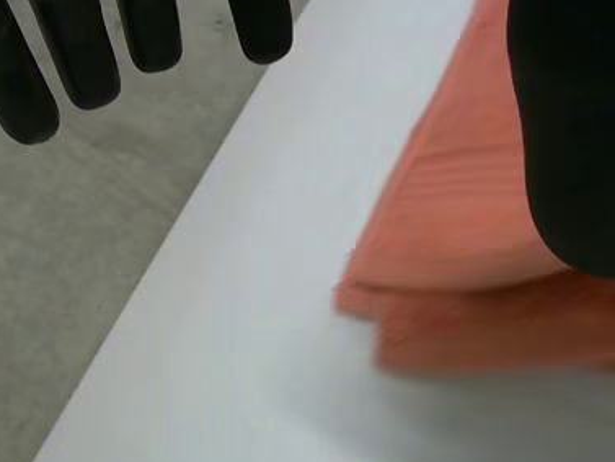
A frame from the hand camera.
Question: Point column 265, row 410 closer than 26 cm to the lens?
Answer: no

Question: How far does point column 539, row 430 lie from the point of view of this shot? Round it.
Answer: 24 cm

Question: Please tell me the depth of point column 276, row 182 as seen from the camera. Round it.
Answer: 53 cm

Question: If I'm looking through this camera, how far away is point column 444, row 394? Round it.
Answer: 28 cm

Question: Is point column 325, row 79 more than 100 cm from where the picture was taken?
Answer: no

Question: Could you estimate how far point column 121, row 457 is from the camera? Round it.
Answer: 48 cm

